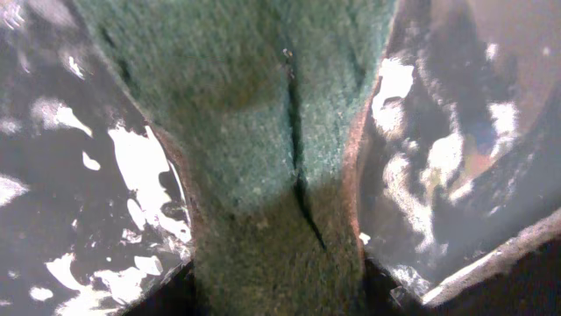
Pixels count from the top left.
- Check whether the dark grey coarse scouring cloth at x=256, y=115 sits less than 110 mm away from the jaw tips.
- Yep.
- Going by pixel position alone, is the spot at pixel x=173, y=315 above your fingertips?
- Nope.
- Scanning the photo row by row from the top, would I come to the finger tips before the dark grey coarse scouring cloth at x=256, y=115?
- Nope.
